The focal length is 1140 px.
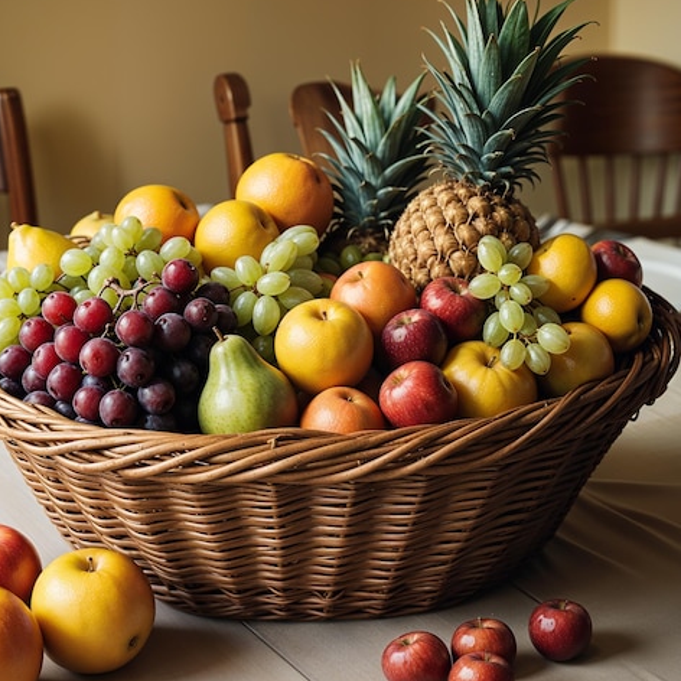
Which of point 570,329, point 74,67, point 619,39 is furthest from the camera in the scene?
point 619,39

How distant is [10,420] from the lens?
34.1 inches

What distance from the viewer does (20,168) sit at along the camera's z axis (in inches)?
83.5

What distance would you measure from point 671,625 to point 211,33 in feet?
6.95

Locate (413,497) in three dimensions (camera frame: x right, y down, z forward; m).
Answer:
(0.05, 0.11, 0.81)

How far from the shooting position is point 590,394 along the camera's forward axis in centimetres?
84

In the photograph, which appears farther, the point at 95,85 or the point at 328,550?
the point at 95,85

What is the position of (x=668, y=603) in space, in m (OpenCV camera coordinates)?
(0.26, 0.21, 0.91)

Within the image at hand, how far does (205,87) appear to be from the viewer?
2729 millimetres

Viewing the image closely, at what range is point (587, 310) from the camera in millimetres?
987

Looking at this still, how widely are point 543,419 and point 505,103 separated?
1.30ft

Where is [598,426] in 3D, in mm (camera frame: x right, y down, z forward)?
(197, 66, 870)

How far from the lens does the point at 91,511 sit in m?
0.88

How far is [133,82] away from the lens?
264 cm

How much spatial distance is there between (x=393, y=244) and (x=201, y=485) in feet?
1.34

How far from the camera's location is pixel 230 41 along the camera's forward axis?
272cm

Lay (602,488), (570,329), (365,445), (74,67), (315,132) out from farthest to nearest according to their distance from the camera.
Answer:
(74,67) > (315,132) > (602,488) > (570,329) > (365,445)

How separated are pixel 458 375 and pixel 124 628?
32 cm

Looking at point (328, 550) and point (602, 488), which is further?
point (602, 488)

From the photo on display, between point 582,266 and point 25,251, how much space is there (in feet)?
1.77

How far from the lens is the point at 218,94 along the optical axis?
2.15m

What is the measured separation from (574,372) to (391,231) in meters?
0.36

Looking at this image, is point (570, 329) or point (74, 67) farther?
point (74, 67)
